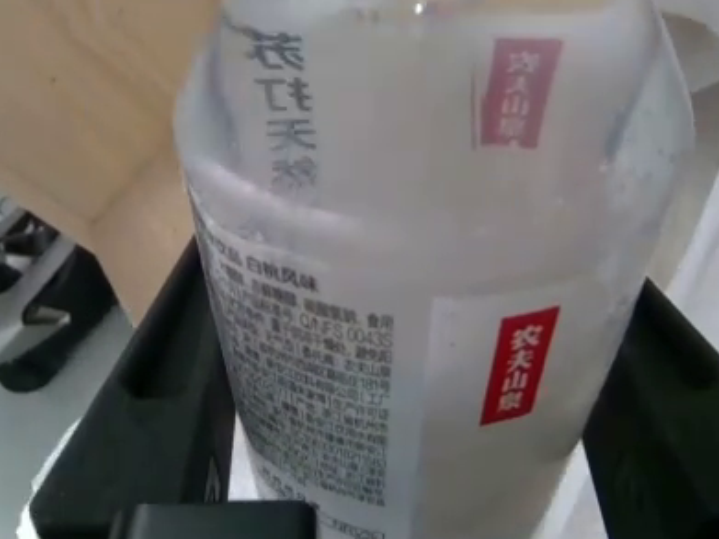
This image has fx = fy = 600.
Prompt: Does the camera see the surface at (6, 311) from a shorter distance than the surface at (52, 528)?
Response: no

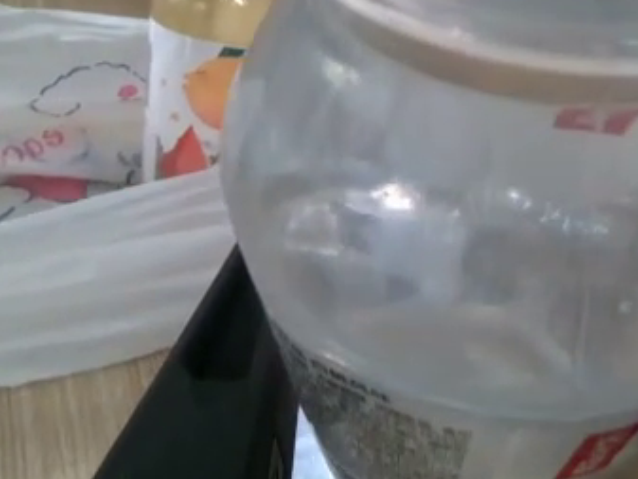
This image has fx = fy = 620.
Prompt: Does the camera see the surface at (180, 442) from a shorter distance than the surface at (163, 59)?
Response: yes

